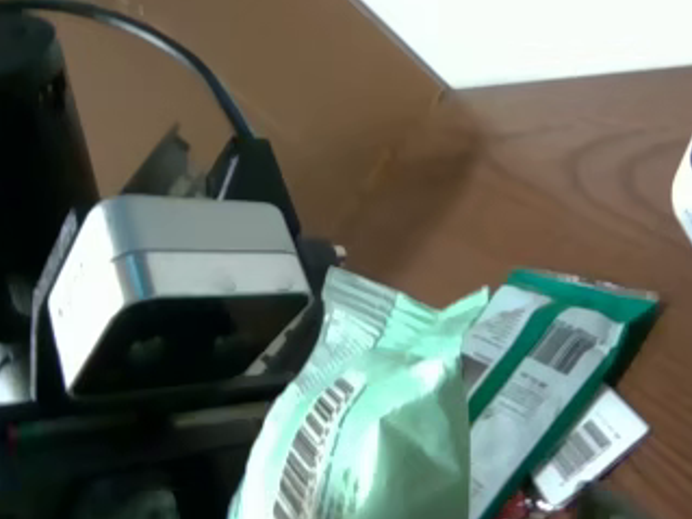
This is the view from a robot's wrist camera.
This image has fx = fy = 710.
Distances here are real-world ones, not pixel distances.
Distance from point (614, 276) to point (241, 198)?
Best guess: 35.6 cm.
how far is it point (543, 46) to point (452, 248)
Around 24.0 cm.
How far is point (632, 461) to point (523, 467)?
Best guess: 5.8 cm.
If I'm looking through this camera, how far away is point (632, 461)?
About 34.9 cm from the camera.
Which has more distance from the camera: point (241, 198) or point (523, 467)?
Point (523, 467) is further.
Between point (614, 276) and point (543, 46), how much farther out is the latter?
My estimate is 28.3 cm.
Point (376, 504) and point (452, 248): which is further from the camera?
My answer is point (452, 248).
